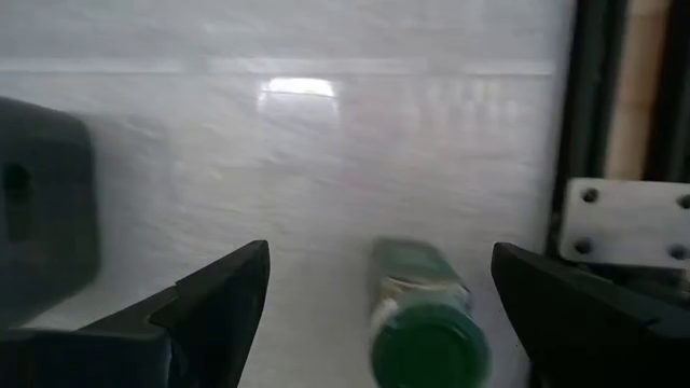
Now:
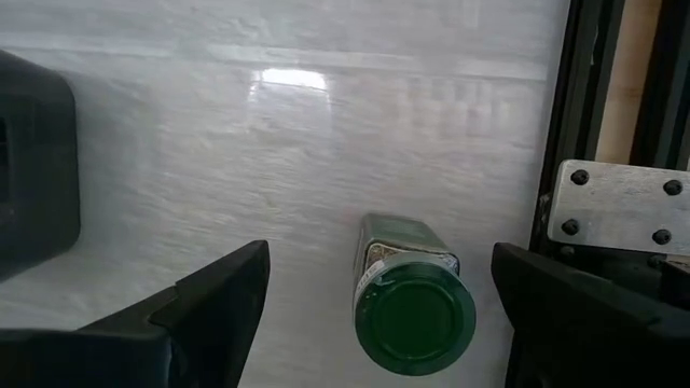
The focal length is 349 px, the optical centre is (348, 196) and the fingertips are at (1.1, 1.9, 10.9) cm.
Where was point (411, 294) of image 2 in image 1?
[423, 335]
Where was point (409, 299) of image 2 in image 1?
[422, 339]
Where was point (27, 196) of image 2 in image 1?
[50, 236]
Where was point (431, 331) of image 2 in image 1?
[446, 372]
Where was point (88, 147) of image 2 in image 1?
[105, 184]
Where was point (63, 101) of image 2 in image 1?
[78, 143]
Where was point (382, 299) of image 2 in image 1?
[396, 340]
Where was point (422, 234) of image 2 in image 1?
[432, 263]
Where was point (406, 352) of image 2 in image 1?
out of view
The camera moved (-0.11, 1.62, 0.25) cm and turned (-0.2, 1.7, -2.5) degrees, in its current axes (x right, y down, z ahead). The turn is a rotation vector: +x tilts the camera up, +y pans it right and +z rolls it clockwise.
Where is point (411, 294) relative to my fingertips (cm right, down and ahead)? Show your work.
Match in image 1: (423, 335)
Lens distortion: small
Without the rotation = (423, 335) rotated by (0.2, -1.7, 2.5) degrees = (406, 336)
Shift in y = 336 - 294 = 42 px
Pixels from centre = 336 - 196 = 140 px
Depth = (focal length * move down - pixels from centre * move ahead) / shift = (349 * 1.62 - 140 * 0.25) / 42 = (565.38 - 35) / 42 = 530.38 / 42 = 12.6 cm
Right of the camera = (x - centre x) * depth / focal length = (411 - 348) * 12.6 / 349 = 2.3 cm
Down from the camera = (y - centre y) * depth / focal length = (294 - 196) * 12.6 / 349 = 3.5 cm
Offset = (right, down, depth) - fingertips = (2.3, 3.5, 12.6) - (1.1, 1.9, 10.9) = (1.2, 1.6, 1.7) cm
Is that point where the fingertips would close? no
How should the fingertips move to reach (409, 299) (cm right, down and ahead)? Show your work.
Match in image 1: (422, 339)
Lens distortion: small
Without the rotation = (422, 339) rotated by (0.2, -1.7, 2.5) degrees = (405, 340)
Shift in y = 340 - 299 = 41 px
Pixels from centre = 340 - 196 = 144 px
Depth = (focal length * move down - pixels from centre * move ahead) / shift = (349 * 1.62 - 144 * 0.25) / 41 = (565.38 - 36) / 41 = 529.38 / 41 = 12.9 cm
Right of the camera = (x - centre x) * depth / focal length = (409 - 348) * 12.9 / 349 = 2.3 cm
Down from the camera = (y - centre y) * depth / focal length = (299 - 196) * 12.9 / 349 = 3.8 cm
Offset = (right, down, depth) - fingertips = (2.3, 3.8, 12.9) - (1.1, 1.9, 10.9) = (1.2, 1.9, 2.0) cm
Is that point where the fingertips would close? no
